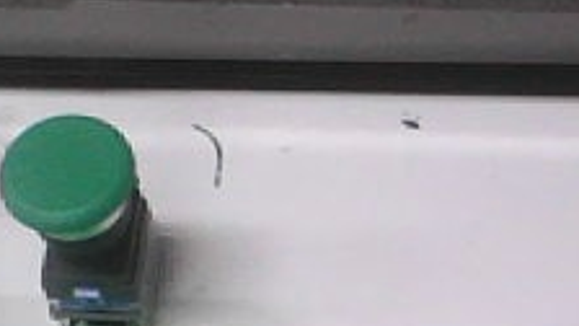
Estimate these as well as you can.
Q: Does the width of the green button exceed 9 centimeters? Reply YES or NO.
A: NO
